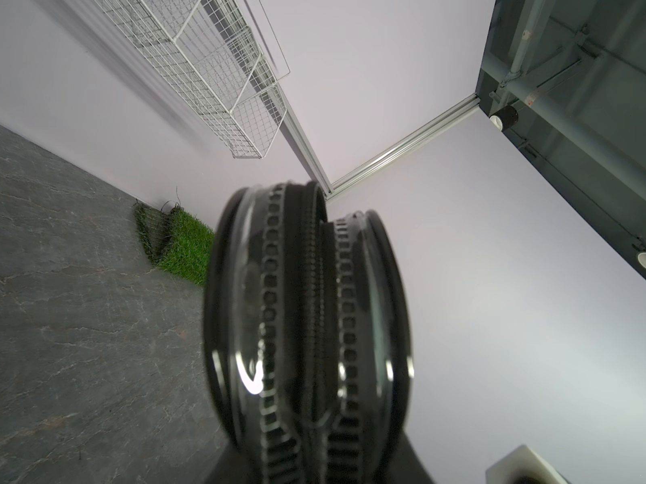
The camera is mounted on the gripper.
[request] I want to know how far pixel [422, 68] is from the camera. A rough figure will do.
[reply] 28 inches
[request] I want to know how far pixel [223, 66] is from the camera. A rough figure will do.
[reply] 19 inches
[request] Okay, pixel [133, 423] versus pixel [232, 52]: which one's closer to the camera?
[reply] pixel [133, 423]
